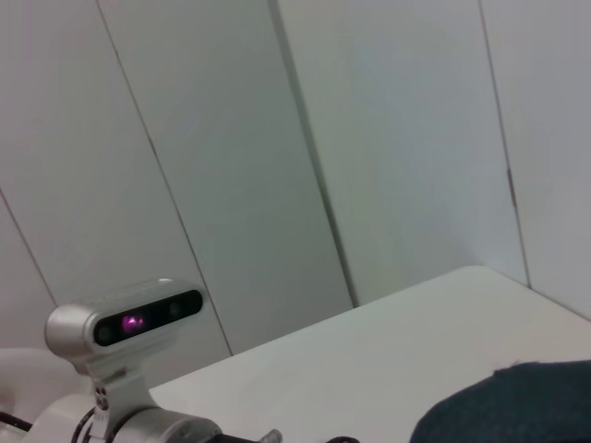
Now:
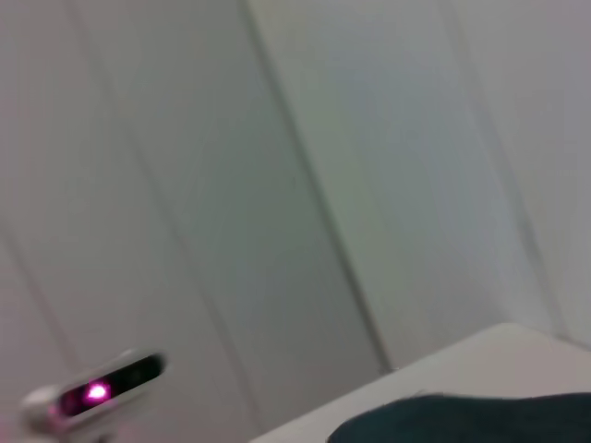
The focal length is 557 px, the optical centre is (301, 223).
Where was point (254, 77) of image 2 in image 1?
out of view
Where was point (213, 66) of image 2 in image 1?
out of view
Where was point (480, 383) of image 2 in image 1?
[434, 324]
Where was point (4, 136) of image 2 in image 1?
out of view
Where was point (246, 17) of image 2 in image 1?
out of view
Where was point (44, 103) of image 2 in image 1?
out of view
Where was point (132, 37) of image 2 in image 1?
out of view
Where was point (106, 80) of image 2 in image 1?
out of view
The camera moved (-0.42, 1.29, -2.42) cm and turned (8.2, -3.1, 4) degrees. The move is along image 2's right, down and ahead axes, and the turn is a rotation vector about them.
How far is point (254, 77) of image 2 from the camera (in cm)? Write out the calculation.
Match in image 1: out of view, so can't triangulate
Estimated depth ~ 102.1 cm
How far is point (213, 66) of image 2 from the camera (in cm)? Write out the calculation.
Match in image 1: out of view, so can't triangulate
Estimated depth ~ 100.5 cm
